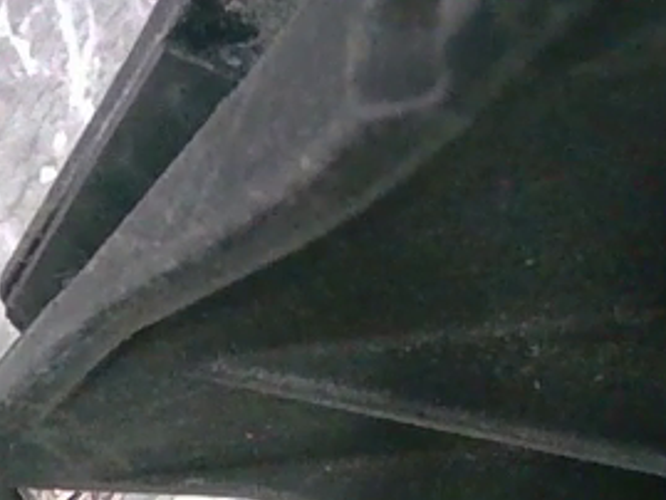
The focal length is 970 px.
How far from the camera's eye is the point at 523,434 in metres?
0.074

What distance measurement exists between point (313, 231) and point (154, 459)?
4.4cm

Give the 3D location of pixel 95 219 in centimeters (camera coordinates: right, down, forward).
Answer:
(-2.4, -0.3, 9.7)

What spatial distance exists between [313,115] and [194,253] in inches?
0.62

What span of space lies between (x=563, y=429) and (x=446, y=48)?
0.038 m

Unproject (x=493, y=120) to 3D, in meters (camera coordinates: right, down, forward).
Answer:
(0.009, -0.008, 0.058)

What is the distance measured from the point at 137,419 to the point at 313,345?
0.021 m

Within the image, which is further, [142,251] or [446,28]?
[142,251]

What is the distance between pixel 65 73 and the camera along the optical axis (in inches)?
11.01

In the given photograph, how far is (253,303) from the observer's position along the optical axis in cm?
7.4

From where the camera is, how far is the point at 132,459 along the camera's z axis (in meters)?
0.094

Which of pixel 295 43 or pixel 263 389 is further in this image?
pixel 263 389

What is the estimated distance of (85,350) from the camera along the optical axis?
0.261ft

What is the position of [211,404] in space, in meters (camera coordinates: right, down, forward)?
(-0.011, 0.014, 0.086)

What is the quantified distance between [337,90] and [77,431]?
0.053m

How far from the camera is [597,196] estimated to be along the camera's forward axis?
2.46 inches

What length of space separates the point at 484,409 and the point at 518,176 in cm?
2.1

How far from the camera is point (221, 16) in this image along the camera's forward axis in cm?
7.9

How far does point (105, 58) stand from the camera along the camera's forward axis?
28.4cm

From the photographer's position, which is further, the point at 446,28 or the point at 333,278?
the point at 333,278

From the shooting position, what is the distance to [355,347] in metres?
0.077
